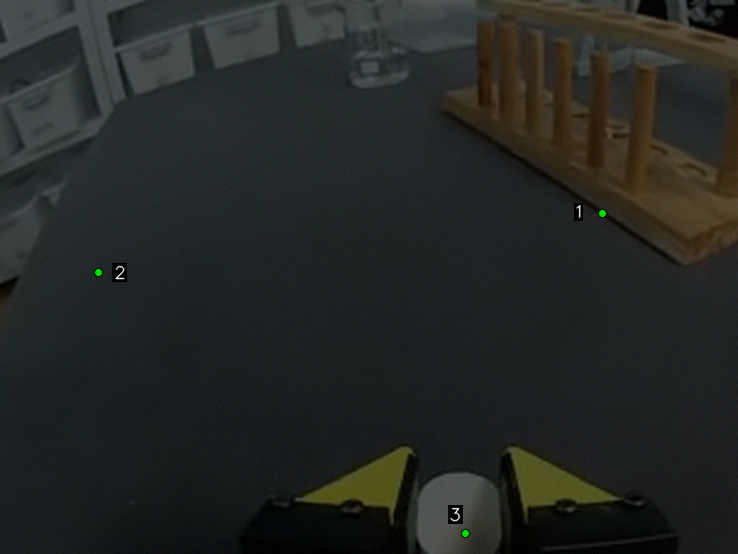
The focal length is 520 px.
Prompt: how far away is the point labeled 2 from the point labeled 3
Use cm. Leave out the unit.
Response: 25.1

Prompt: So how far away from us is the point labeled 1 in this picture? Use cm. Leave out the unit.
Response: 22.5

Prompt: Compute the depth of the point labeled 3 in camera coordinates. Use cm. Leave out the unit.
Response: 8.7

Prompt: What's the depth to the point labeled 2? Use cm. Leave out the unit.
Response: 26.4

